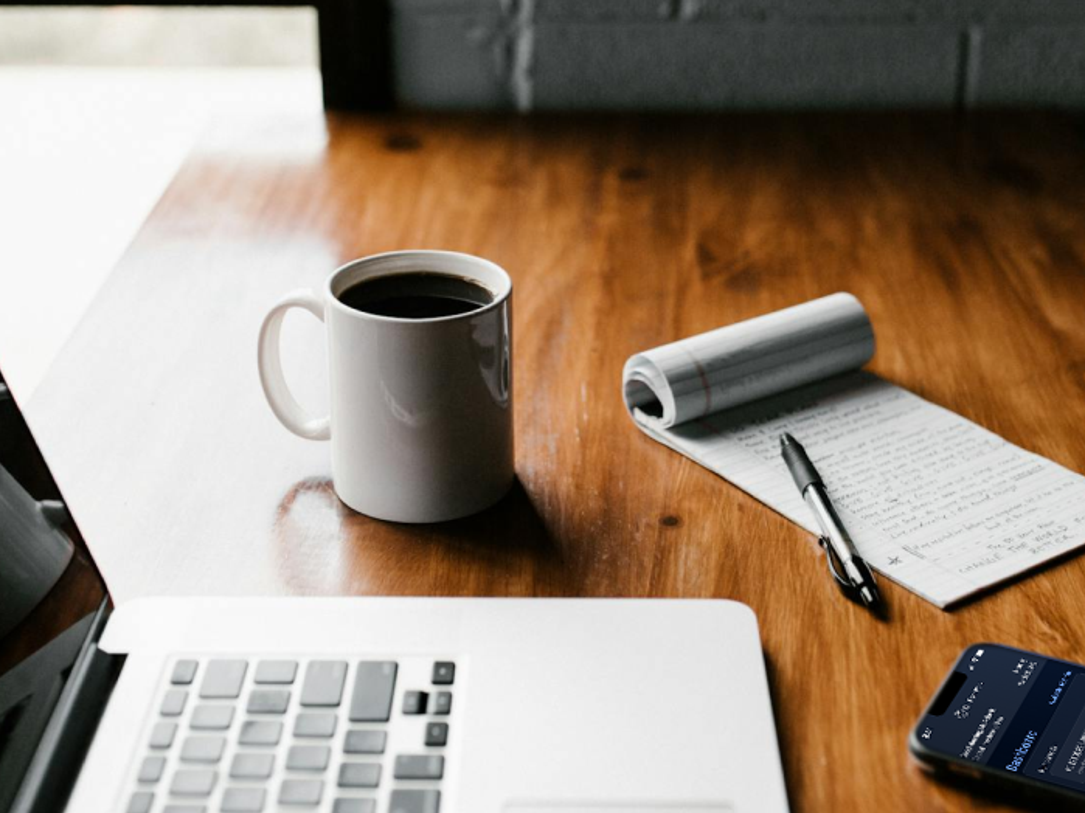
[request] Looking at this photo, what's the depth of the notepad in centimetres? Round it.
[reply] 66
[request] In this picture, how far from the camera is the black pen in centimetres? Round it.
[reply] 61
[request] How far away does the point at (807, 624) sit from the point where this was shot in centimetres? Round it.
[reply] 57
[request] Find which of the point at (683, 762) and the point at (717, 567) lies farther from the camera.
[reply] point at (717, 567)
[request] What's the distance to the point at (112, 697) from the camera position in centimetres? Round it.
[reply] 52
